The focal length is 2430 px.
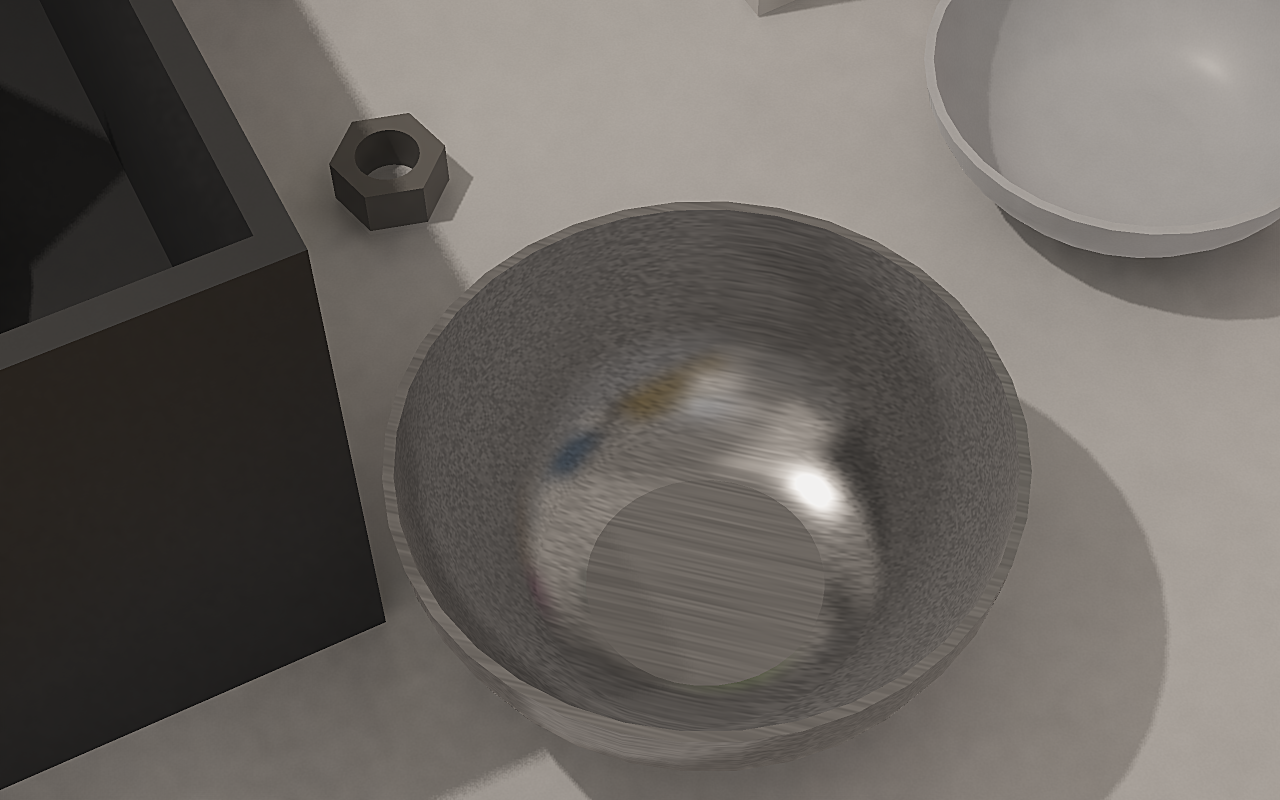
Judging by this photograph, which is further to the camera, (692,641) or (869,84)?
(869,84)

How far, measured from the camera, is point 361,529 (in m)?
0.649

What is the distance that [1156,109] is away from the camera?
2.595 feet

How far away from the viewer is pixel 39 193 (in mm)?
781

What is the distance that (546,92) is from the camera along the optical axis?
2.643ft

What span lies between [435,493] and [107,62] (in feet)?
0.528

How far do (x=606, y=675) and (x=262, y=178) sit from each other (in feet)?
0.608

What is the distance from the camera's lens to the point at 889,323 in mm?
688

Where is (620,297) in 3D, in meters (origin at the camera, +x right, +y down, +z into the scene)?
(-0.006, -0.030, 0.703)

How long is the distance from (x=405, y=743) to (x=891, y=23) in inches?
12.10

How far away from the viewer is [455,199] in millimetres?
780

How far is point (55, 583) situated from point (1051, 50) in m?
0.378

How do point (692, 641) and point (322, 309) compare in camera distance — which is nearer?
point (692, 641)

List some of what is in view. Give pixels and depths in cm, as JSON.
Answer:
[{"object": "bowl", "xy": [706, 483], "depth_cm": 71.1}]

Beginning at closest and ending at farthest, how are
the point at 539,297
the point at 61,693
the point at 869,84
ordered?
1. the point at 61,693
2. the point at 539,297
3. the point at 869,84

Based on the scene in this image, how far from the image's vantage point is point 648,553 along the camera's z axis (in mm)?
698

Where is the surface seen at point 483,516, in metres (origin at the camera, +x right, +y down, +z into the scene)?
(-0.044, 0.033, 0.684)

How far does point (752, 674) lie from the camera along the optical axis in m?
0.675
